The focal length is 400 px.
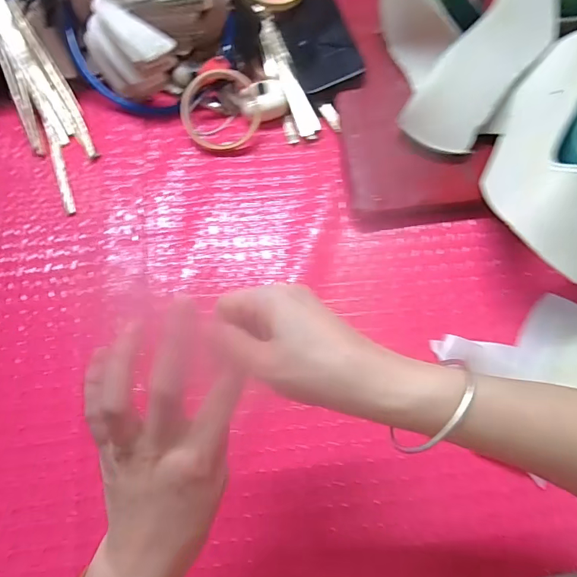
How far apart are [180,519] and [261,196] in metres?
0.335

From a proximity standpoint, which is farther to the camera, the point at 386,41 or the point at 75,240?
the point at 386,41

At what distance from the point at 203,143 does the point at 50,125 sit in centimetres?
17.6

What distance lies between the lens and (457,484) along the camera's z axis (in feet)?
1.056

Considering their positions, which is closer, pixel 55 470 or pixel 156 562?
pixel 156 562

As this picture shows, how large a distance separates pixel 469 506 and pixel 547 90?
381 mm

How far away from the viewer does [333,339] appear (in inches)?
7.86

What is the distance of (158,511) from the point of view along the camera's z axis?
195 mm

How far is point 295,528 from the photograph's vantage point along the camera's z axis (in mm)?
317

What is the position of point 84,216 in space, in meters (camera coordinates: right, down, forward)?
(-0.216, -0.073, 0.439)

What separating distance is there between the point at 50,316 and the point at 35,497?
16.2cm

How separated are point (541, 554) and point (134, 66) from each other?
1.941 ft

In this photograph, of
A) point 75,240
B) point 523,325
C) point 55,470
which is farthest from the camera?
point 75,240

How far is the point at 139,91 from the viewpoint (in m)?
0.481

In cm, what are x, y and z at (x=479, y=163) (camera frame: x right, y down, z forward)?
(19.8, -12.6, 42.7)

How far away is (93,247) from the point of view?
0.420 meters

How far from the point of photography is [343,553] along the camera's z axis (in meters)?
0.306

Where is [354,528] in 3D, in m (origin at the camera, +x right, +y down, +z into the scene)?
(0.054, 0.196, 0.313)

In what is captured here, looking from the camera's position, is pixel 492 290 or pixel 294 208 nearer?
pixel 492 290

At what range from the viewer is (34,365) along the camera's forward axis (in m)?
0.373

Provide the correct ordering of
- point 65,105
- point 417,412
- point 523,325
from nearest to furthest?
point 417,412 < point 523,325 < point 65,105

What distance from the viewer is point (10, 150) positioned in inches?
19.18

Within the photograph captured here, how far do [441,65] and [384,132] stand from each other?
8.0 centimetres
